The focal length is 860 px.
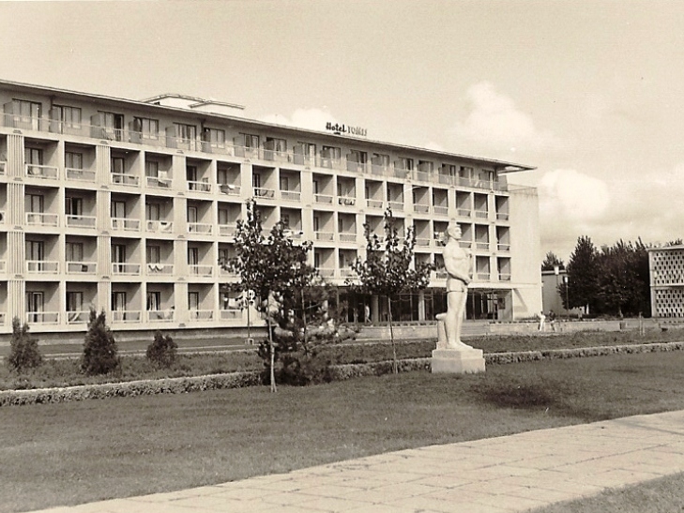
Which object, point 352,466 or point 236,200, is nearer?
point 352,466

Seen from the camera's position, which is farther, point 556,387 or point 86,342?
point 86,342

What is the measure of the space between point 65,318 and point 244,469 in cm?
4001

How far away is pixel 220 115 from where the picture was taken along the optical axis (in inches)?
2148

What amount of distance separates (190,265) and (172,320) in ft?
12.1

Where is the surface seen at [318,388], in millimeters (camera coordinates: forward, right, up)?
(18968, -520, -2931)

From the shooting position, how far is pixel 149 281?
50.7 meters

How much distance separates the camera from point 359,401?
53.2 feet

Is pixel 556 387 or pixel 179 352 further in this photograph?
pixel 179 352

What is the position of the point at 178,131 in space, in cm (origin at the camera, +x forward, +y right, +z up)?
(5371, -1024, 783)

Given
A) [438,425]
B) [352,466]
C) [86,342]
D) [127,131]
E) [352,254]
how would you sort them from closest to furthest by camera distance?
[352,466] < [438,425] < [86,342] < [127,131] < [352,254]

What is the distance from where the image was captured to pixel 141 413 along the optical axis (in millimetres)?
14942

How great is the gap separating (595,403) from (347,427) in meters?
5.49

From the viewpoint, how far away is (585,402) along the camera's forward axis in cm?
1586

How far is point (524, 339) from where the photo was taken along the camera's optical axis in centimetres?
3560

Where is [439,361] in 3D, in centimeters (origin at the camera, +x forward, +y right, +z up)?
(2028, 231, -249)

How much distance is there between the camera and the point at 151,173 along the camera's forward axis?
52737 millimetres

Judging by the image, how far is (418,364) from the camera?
23596 mm

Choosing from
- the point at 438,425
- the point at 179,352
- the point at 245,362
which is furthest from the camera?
the point at 179,352

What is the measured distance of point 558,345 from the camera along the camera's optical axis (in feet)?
105

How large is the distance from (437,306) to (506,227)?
413 inches

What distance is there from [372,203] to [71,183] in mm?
24280

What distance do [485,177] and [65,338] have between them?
4102 cm
